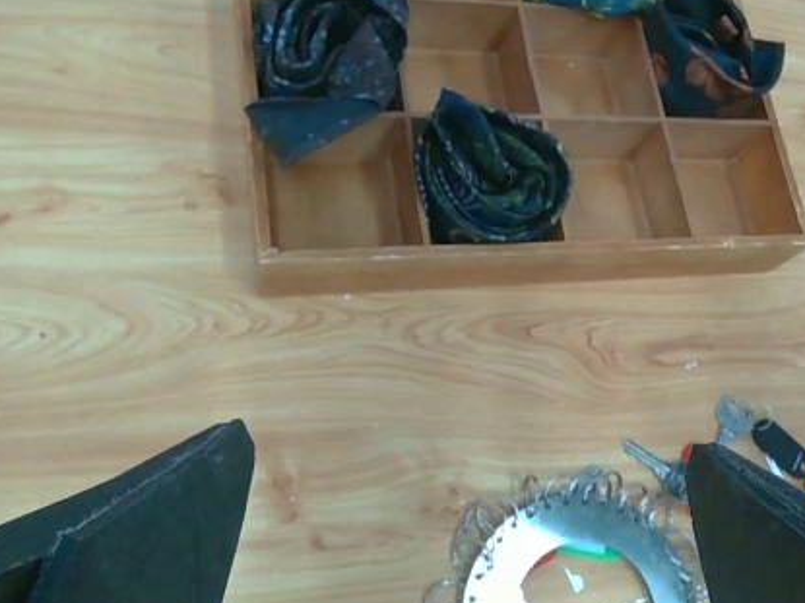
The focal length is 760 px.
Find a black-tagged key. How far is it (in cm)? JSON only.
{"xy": [772, 439], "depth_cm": 48.2}
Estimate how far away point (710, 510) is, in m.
0.135
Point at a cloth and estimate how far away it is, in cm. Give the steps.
Position in the image: (332, 26)
Endpoints: (260, 88), (406, 2)
Size in pixels = sqrt((406 - 260)^2 + (88 - 2)^2) = 169 px
True size: about 9.3 cm
Distance = focal length * true size / size in pixels = 760 * 9.3 / 169 = 41.8 cm
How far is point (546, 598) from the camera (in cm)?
41.8
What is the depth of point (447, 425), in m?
0.433
